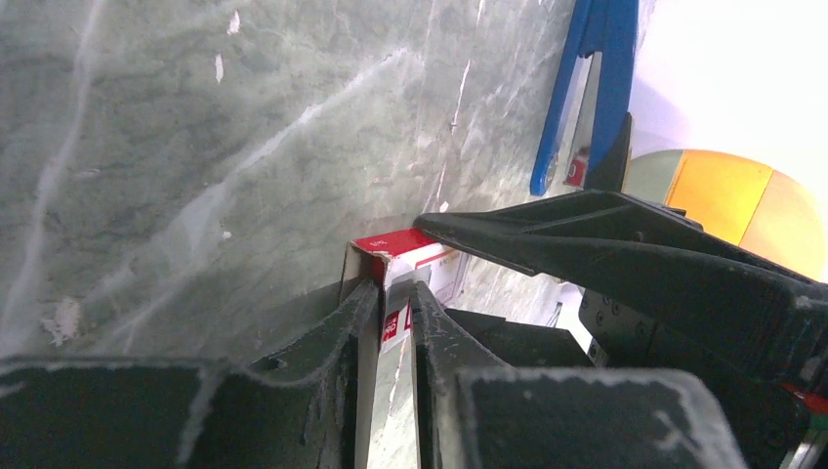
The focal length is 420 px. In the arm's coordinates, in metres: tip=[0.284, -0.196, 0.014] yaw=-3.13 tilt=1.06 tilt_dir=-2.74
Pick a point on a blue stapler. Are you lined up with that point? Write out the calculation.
Blue stapler: at (601, 34)
Going straight down, the gripper lands at: (395, 286)
Gap right in the image ≈ 0.224 m
Gap up in the image ≈ 0.064 m
Image right, in the arm's axes = (cos(yaw), sin(yaw)) = (cos(-3.13), sin(-3.13)) = (-1.000, -0.012)
Image up, in the arm's axes = (-sin(yaw), cos(yaw)) = (0.012, -1.000)
Move = gap right * image right + gap up * image up = 0.224 * (-1.000, -0.012) + 0.064 * (0.012, -1.000) = (-0.223, -0.067) m
Target = tip + move = (0.284, -0.196) + (-0.223, -0.067) = (0.061, -0.263) m
Length of the move = sqrt((-0.223)^2 + (-0.067)^2) = 0.233 m
Lined up (within 0.02 m)? 0.233 >= 0.02, so no
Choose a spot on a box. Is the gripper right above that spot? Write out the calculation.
Box: at (397, 258)
Going straight down, the gripper lands at: (395, 286)
Gap right in the image ≈ -0.001 m
Gap up in the image ≈ 0.013 m
Image right, in the arm's axes = (cos(yaw), sin(yaw)) = (cos(-3.13), sin(-3.13)) = (-1.000, -0.012)
Image up, in the arm's axes = (-sin(yaw), cos(yaw)) = (0.012, -1.000)
Move = gap right * image right + gap up * image up = -0.001 * (-1.000, -0.012) + 0.013 * (0.012, -1.000) = (0.001, -0.013) m
Target = tip + move = (0.284, -0.196) + (0.001, -0.013) = (0.285, -0.209) m
Length of the move = sqrt(0.001^2 + (-0.013)^2) = 0.013 m
Lined up (within 0.02 m)? 0.013 < 0.02, so yes
